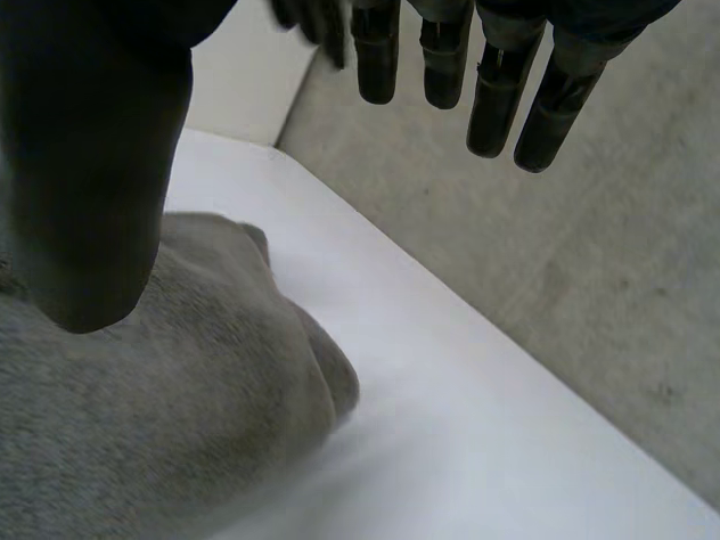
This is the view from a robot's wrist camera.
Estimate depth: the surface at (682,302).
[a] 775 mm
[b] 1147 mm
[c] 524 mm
c
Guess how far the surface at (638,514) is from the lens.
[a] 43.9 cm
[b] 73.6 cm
a
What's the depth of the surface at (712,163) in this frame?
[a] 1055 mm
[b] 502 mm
b
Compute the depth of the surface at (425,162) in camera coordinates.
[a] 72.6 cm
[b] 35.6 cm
a
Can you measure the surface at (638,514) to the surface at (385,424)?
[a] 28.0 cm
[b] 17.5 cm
a
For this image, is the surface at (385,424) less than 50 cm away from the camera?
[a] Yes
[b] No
a
